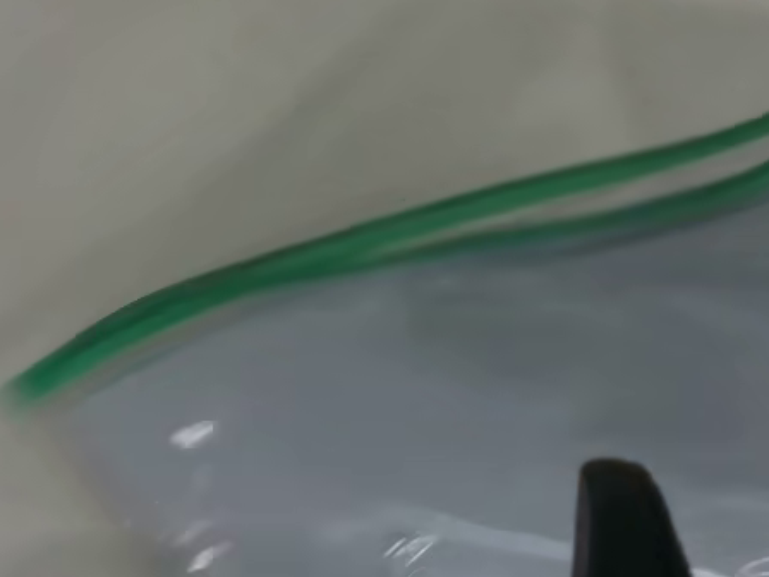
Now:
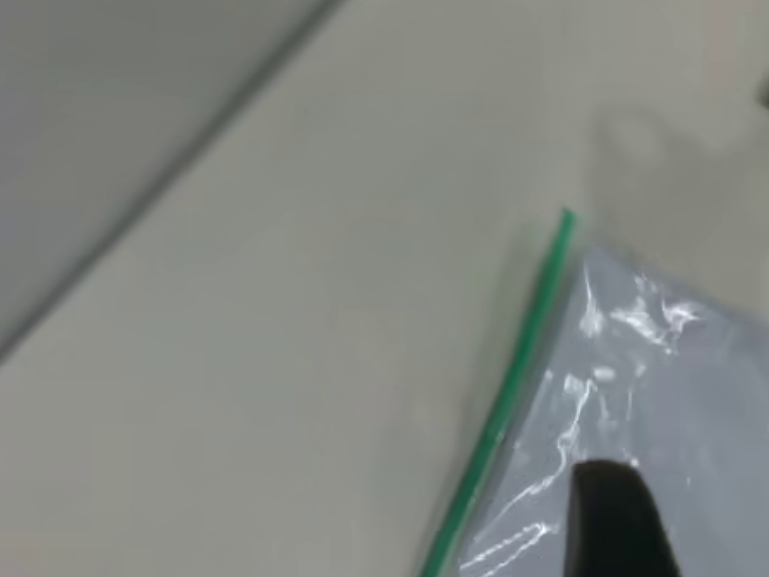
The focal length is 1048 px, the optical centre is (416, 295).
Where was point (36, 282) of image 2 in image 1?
out of view
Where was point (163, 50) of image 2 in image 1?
out of view
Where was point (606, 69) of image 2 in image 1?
out of view
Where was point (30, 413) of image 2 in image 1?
out of view
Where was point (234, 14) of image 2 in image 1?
out of view
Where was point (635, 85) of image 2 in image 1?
out of view
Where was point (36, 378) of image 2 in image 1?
out of view
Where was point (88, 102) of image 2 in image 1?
out of view
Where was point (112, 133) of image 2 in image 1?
out of view
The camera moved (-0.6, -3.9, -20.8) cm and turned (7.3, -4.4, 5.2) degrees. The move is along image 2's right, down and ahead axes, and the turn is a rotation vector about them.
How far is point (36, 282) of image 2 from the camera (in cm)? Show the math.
In image 1: out of view, so can't triangulate
Estimated depth ≈ 56.4 cm
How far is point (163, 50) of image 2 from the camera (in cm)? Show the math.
In image 1: out of view, so can't triangulate
Estimated depth ≈ 54.2 cm
